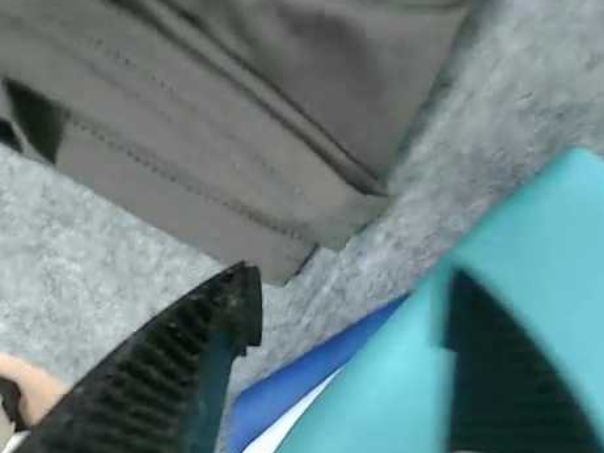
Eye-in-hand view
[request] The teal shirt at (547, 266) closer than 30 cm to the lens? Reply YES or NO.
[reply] YES
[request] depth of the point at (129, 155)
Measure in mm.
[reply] approx. 173 mm
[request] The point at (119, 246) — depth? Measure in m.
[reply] approx. 0.189 m
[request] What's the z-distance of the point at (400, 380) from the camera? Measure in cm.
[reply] approx. 15.2 cm
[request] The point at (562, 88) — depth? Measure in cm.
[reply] approx. 15.9 cm
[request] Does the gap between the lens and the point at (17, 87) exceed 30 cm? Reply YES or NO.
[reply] NO
